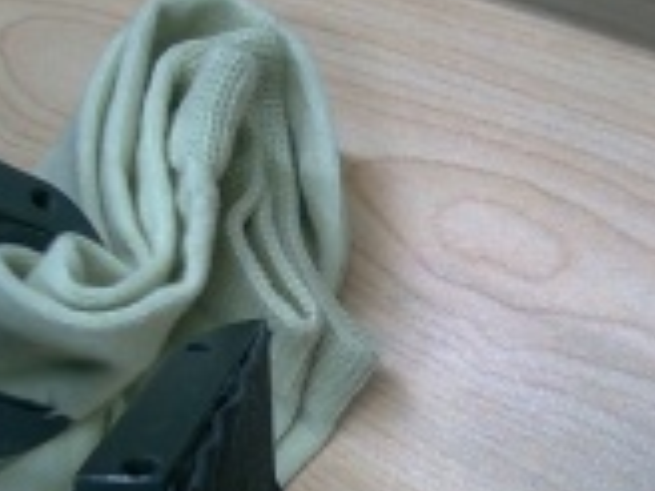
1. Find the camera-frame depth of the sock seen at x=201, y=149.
About 11.6 centimeters.
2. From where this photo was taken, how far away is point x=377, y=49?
About 17.4 centimeters.
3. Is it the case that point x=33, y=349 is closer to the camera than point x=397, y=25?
Yes.
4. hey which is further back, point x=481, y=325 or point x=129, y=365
Point x=481, y=325.
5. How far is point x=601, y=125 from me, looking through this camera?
About 15.0 centimeters.
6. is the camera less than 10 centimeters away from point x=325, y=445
No.
